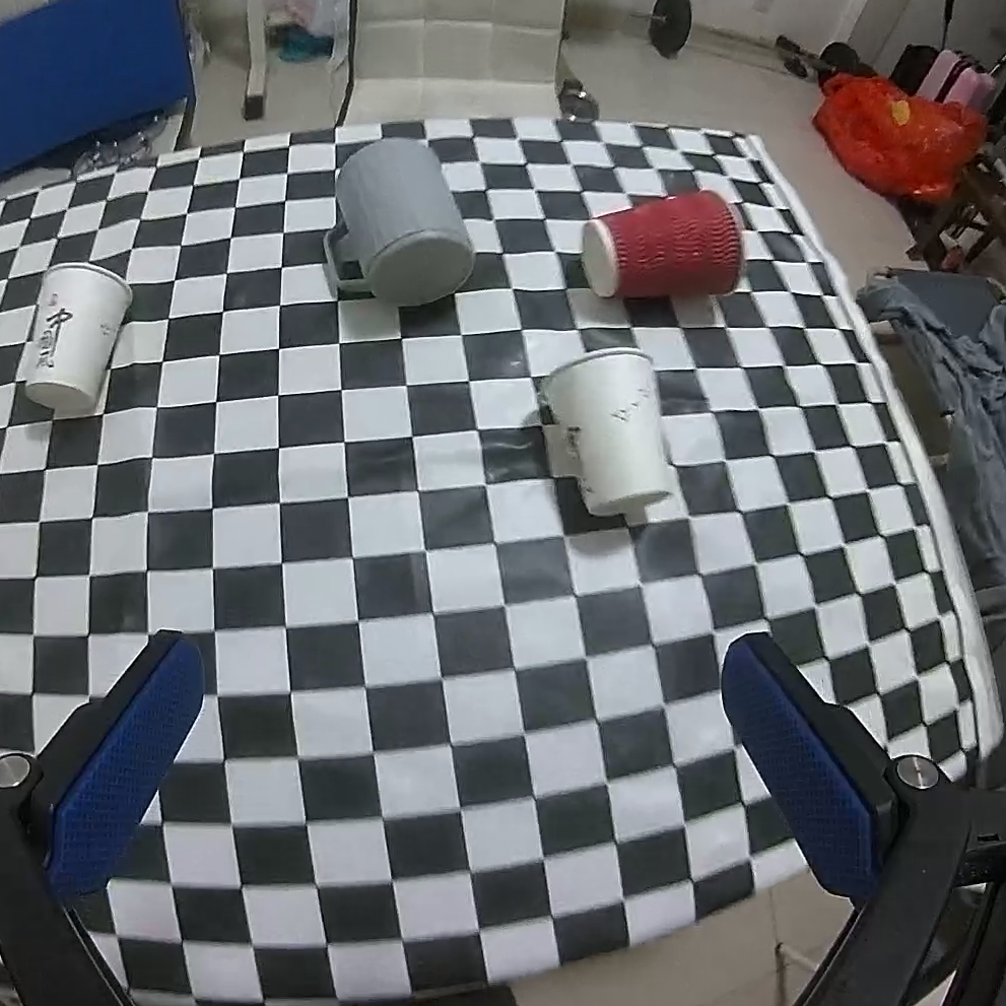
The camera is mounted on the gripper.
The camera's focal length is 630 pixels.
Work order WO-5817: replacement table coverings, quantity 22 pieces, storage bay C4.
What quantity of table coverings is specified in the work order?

The work order specifies a quantity of 22 pieces.

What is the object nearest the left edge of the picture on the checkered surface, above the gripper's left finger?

A white paper cup

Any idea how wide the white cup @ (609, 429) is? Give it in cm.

5.7 cm

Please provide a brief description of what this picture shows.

The picture shows an open gripper facing a table with a black-and-white checkered covering, on which several cups and a mug are placed.

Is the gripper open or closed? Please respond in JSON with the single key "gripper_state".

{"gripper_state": "open"}

